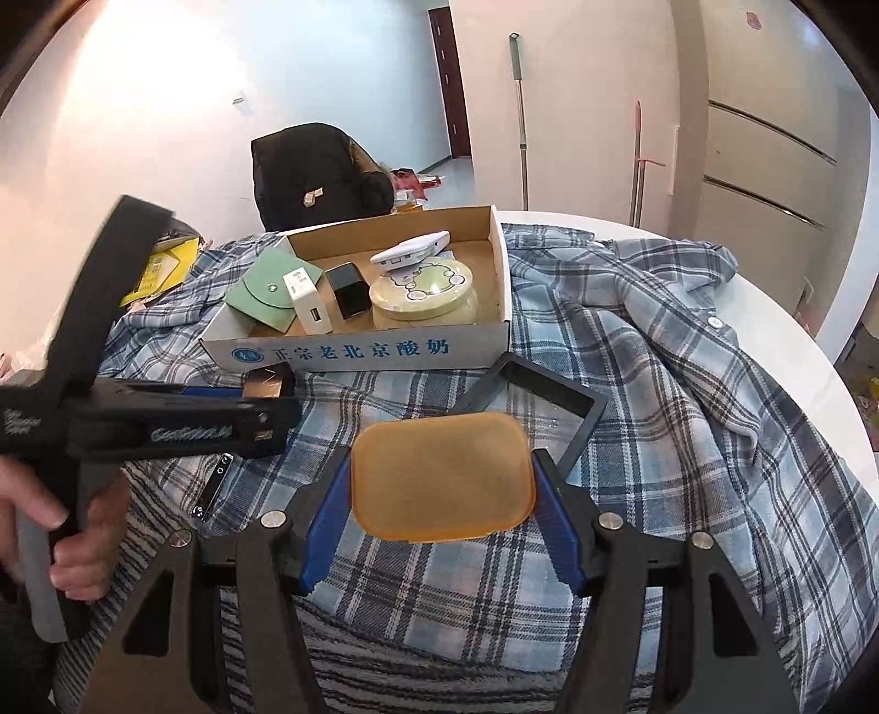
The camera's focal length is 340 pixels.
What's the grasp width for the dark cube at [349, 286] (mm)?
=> 27 millimeters
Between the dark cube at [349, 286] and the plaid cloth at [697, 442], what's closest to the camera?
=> The plaid cloth
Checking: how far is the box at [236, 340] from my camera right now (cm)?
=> 21 centimeters
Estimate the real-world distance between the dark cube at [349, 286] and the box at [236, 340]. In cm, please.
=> 10 centimeters
